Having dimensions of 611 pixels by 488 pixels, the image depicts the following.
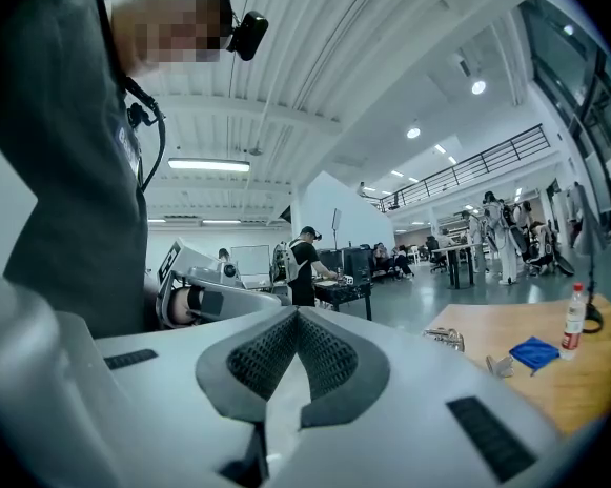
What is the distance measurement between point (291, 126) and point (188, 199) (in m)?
3.353

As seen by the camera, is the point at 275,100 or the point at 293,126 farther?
the point at 293,126

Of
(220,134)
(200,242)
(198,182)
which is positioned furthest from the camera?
(200,242)

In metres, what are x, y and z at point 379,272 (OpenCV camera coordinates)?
(2.116, 0.849, 4.344)

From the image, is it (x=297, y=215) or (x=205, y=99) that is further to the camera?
(x=297, y=215)

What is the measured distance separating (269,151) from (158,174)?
7.465 feet

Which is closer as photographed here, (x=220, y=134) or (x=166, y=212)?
(x=220, y=134)

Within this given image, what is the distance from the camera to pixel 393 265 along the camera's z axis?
168.06 inches

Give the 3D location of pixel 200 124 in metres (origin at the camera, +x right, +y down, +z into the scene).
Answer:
(-1.337, -1.501, 1.471)

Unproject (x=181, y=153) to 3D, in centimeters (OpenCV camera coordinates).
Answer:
(-194.6, -140.1, 186.5)

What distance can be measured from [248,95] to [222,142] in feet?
2.936

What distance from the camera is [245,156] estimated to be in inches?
90.53

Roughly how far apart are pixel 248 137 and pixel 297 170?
124.6cm

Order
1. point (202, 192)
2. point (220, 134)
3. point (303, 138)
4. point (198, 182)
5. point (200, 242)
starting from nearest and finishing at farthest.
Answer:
point (220, 134) → point (303, 138) → point (198, 182) → point (202, 192) → point (200, 242)

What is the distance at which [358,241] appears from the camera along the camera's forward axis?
4340 mm

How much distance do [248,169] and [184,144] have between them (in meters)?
1.068

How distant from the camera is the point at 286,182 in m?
3.417

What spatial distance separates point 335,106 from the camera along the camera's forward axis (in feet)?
5.022

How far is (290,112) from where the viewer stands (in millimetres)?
1507

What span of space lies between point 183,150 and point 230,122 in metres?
0.985

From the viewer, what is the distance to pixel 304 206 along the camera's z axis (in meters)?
3.303

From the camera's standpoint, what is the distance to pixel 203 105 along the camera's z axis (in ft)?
3.686

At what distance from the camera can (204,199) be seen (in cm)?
364.5
